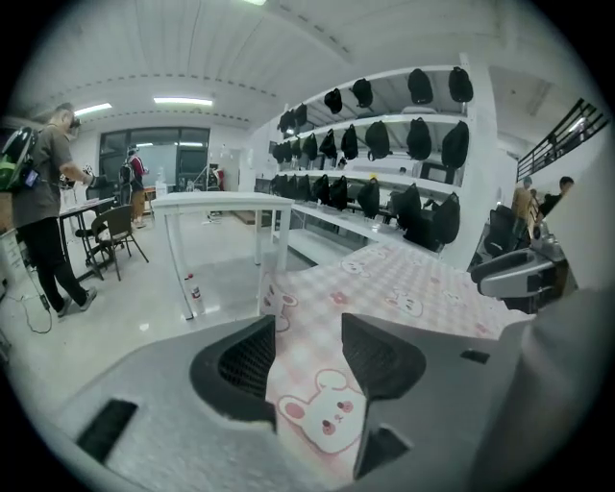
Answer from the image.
- distance from the surface at (219, 237) to the surface at (238, 266): 0.94 meters
- measured distance the surface at (238, 278) to the surface at (328, 131): 1.57 meters
- range to the surface at (287, 143): 1.44 meters
- line length the surface at (350, 338) to the surface at (287, 143): 1.85 meters
